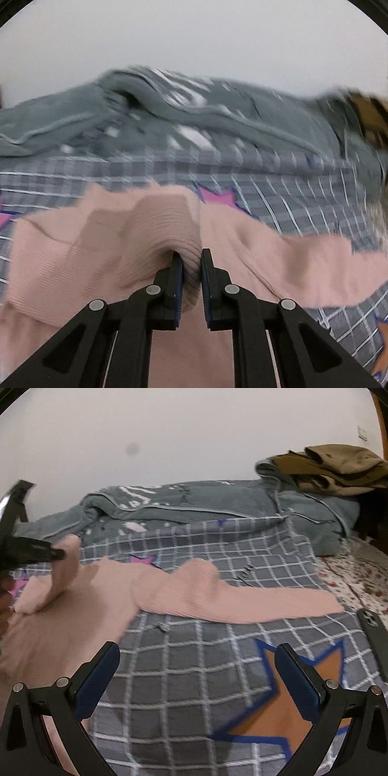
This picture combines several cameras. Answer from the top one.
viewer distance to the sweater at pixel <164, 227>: 11 cm
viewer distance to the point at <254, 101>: 43 cm
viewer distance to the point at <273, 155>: 35 cm
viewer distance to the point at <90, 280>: 17 cm
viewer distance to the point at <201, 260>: 10 cm
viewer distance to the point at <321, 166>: 35 cm
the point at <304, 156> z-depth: 36 cm
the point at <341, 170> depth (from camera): 38 cm
